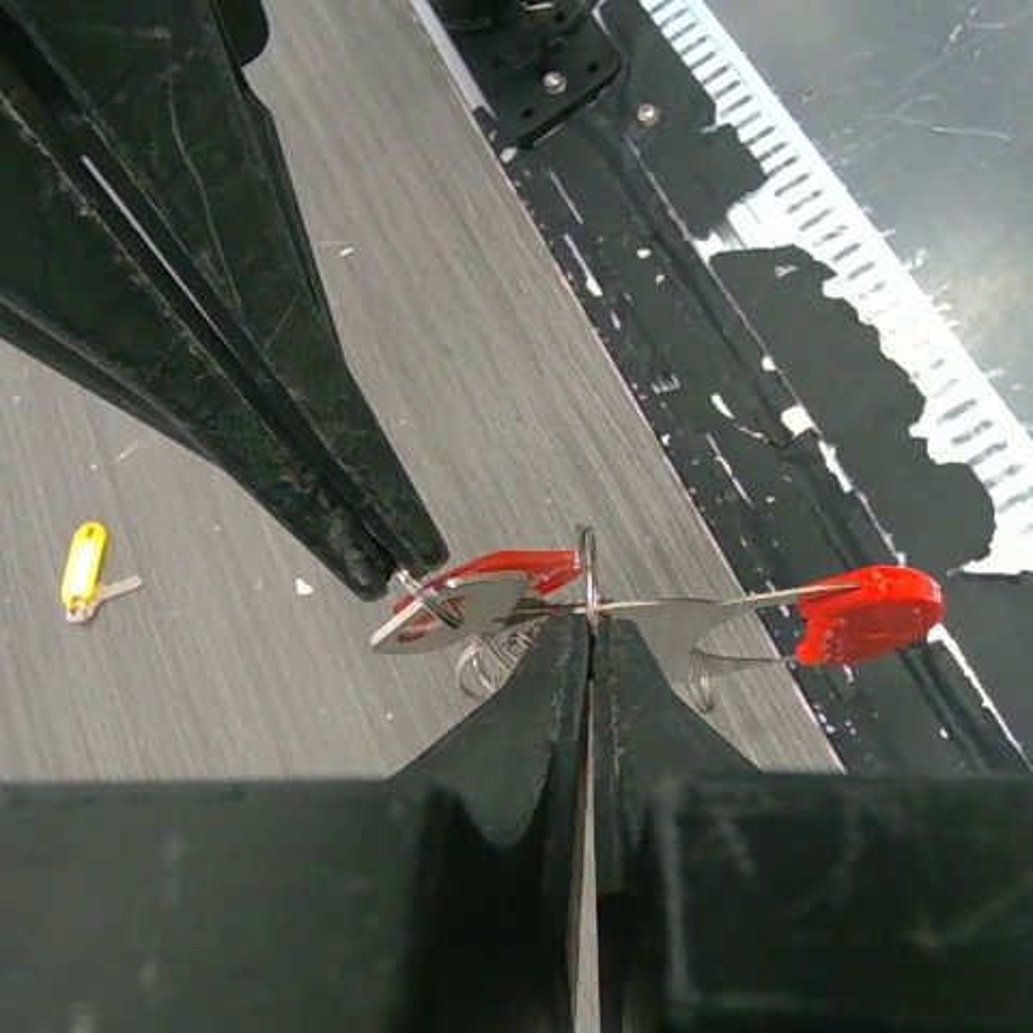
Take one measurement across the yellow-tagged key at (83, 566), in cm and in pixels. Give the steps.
Physical span ≈ 5.6 cm
Edge pixels: (75, 621), (91, 521)
Span in pixels = √((91 − 75)² + (621 − 521)²) = 101 px
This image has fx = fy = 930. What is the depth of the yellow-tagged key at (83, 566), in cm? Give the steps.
Distance from the camera = focal length × physical span ÷ span in pixels = 930 × 5.6 ÷ 101 = 51.6 cm
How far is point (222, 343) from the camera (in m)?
0.099
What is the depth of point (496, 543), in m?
0.435
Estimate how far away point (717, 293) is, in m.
0.425
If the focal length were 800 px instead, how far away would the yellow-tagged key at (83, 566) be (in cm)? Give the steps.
Distance from the camera = focal length × physical span ÷ span in pixels = 800 × 5.6 ÷ 101 = 44.4 cm
